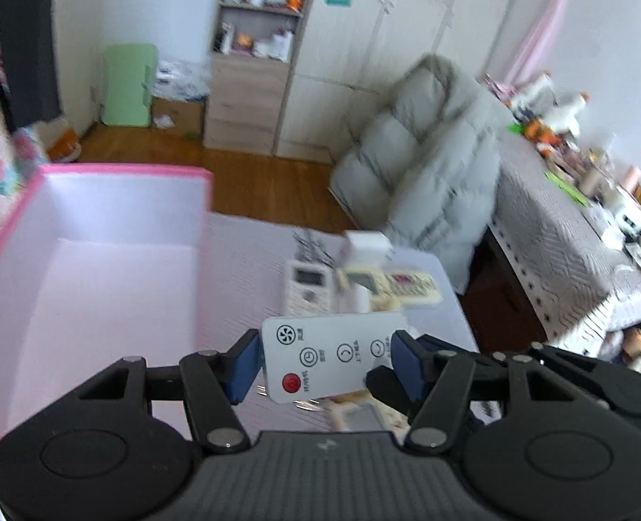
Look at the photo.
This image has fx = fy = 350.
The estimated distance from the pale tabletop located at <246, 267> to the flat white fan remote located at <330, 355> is 289 mm.
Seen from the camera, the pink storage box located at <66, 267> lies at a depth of 333 mm.
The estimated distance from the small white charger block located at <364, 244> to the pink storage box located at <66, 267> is 375 mm.
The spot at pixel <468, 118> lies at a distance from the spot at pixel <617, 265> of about 540 mm.
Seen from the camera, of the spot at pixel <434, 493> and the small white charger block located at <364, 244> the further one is the small white charger block located at <364, 244>.
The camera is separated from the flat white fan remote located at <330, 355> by 148 mm.
